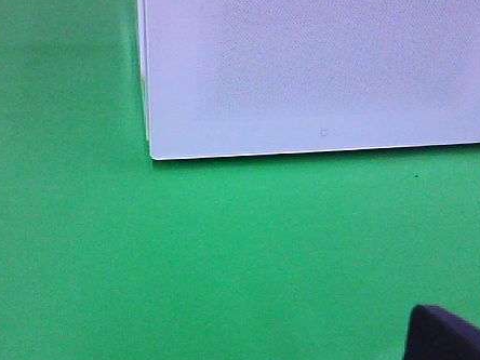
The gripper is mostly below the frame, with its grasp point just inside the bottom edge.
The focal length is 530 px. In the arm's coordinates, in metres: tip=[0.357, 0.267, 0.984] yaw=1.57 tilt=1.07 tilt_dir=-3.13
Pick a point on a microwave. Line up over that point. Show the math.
Microwave: at (438, 84)
Where the gripper would land: below the picture
Error right in the picture: about 0.222 m
Error up in the picture: about 0.344 m
Picture right, in the arm's axes = (cos(yaw), sin(yaw)) = (cos(1.57), sin(1.57)) = (0.001, 1.000)
Picture up, in the arm's axes = (-sin(yaw), cos(yaw)) = (-1.000, 0.001)
Move = error right * picture right + error up * picture up = 0.222 * (0.001, 1.000) + 0.344 * (-1.000, 0.001) = (-0.344, 0.222) m
Target = tip + move = (0.357, 0.267) + (-0.344, 0.222) = (0.013, 0.489) m
Distance to move = sqrt((-0.344)^2 + 0.222^2) = 0.409 m
Already lined up (within 0.02 m)? 0.409 >= 0.02, so no
